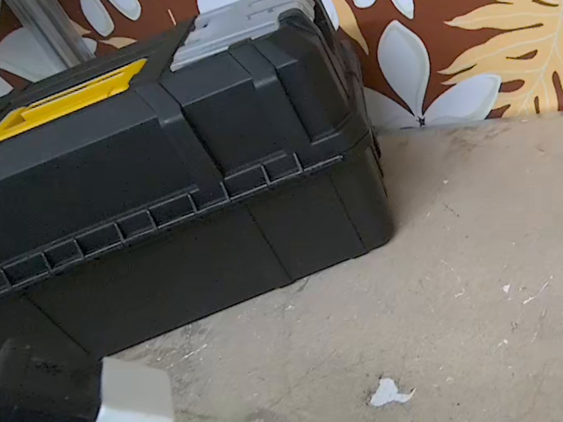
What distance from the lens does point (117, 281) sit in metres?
0.505

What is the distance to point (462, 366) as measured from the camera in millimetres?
344

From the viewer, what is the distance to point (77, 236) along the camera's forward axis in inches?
18.97

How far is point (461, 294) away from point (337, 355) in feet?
0.332

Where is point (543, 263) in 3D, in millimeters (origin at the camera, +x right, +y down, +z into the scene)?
(192, 35, 374)

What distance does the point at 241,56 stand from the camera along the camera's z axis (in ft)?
1.390

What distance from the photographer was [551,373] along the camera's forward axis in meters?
0.302

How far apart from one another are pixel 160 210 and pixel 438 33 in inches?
13.18

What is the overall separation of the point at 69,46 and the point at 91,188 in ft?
1.596

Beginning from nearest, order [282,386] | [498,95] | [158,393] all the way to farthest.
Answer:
1. [158,393]
2. [282,386]
3. [498,95]

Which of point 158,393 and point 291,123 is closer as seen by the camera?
point 158,393

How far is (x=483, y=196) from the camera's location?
0.473 meters

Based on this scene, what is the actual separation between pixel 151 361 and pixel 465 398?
293 mm

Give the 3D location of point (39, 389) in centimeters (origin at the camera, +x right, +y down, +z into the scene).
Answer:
(-6.0, 4.6, 17.5)

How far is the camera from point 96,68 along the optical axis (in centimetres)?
55.4

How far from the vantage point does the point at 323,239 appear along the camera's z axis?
0.480m

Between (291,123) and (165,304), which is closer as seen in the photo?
(291,123)

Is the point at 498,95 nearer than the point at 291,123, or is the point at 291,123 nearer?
the point at 291,123

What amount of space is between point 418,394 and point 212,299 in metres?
0.227

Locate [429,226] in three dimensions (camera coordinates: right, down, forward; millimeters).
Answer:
(130, 12, 478)

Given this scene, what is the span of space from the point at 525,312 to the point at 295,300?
8.07 inches

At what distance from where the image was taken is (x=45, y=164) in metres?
0.457

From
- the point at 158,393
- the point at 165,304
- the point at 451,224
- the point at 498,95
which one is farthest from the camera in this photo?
the point at 498,95
